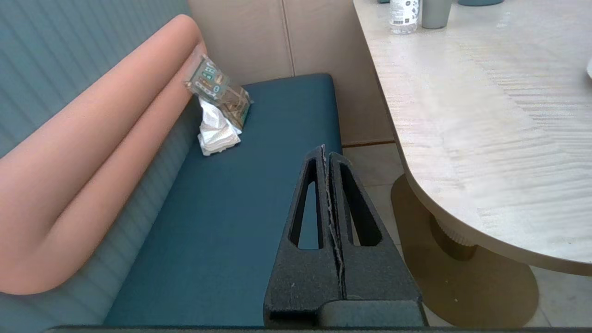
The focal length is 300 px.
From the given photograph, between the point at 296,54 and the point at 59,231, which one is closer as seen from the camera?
the point at 59,231

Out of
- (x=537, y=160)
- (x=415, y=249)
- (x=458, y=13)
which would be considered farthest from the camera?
(x=415, y=249)

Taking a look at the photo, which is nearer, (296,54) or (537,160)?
(537,160)

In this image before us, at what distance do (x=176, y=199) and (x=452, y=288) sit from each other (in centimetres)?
93.6

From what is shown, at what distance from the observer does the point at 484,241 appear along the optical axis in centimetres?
30.1

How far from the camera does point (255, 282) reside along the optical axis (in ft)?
2.113

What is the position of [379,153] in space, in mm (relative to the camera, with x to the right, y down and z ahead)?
(458, -82, 1643)

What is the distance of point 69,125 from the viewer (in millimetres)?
584

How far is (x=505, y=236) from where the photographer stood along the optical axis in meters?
0.292

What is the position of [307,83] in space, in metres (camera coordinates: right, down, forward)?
(0.051, -0.383, 1.362)

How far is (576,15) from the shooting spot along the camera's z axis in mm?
670

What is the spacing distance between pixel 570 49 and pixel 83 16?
100.3 centimetres

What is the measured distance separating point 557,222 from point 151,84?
89.9cm

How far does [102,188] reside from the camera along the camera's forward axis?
63.8 centimetres

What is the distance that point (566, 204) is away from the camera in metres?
0.311

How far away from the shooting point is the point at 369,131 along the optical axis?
67.26 inches

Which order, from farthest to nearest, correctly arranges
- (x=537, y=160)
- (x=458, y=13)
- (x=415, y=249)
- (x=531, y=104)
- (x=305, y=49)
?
1. (x=305, y=49)
2. (x=415, y=249)
3. (x=458, y=13)
4. (x=531, y=104)
5. (x=537, y=160)

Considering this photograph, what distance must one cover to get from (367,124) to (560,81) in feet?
3.936

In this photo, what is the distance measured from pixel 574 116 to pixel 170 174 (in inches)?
38.30

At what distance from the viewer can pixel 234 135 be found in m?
1.062

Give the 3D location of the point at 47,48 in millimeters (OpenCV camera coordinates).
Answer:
(-476, -228, 567)

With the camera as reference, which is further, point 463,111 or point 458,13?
point 458,13

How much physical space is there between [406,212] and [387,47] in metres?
0.755
